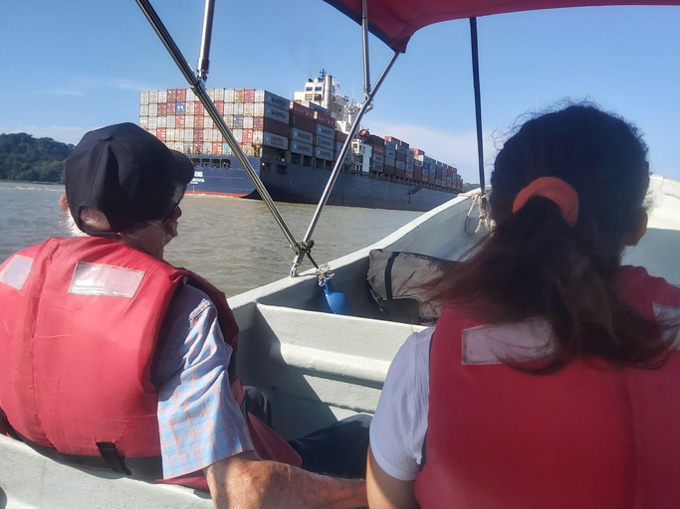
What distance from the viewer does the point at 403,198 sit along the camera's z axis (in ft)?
128

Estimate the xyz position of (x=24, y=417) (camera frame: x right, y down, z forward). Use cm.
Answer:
(-60, 31, 96)

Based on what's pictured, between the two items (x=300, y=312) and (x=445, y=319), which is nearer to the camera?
(x=445, y=319)

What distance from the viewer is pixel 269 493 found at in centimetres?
85

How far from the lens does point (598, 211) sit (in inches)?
26.8

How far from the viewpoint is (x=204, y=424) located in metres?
0.84

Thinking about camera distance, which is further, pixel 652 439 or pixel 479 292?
pixel 479 292

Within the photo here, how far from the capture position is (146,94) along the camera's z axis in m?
31.8

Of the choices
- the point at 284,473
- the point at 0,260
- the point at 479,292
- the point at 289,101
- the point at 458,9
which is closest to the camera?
the point at 479,292

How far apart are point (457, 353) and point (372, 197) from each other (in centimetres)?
3412

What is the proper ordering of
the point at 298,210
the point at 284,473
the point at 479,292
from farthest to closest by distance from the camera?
1. the point at 298,210
2. the point at 284,473
3. the point at 479,292

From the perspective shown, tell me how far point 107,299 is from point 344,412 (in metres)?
0.98

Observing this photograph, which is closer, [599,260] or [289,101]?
[599,260]

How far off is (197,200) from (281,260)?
19.0 metres

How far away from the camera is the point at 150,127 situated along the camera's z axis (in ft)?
105

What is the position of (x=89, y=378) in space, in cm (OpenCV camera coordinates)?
(-43, 21, 87)

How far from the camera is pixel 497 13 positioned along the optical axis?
2.47 meters

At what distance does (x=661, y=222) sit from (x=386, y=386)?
5.05m

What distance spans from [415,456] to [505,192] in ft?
1.37

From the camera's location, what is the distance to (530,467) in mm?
591

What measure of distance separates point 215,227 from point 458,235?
8.98 metres

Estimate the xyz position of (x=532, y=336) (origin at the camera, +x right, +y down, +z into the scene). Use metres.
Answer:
(0.24, 0.10, 0.62)

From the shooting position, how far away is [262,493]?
84cm
